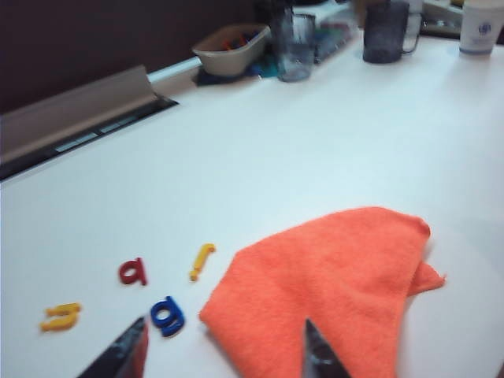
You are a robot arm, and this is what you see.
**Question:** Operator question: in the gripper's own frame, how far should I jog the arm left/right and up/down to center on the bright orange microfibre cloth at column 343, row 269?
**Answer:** 7.8 centimetres to the right; 12.1 centimetres down.

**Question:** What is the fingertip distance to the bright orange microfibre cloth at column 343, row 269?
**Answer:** 21.6 centimetres.

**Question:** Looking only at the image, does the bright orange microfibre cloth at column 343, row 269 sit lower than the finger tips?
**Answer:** No.

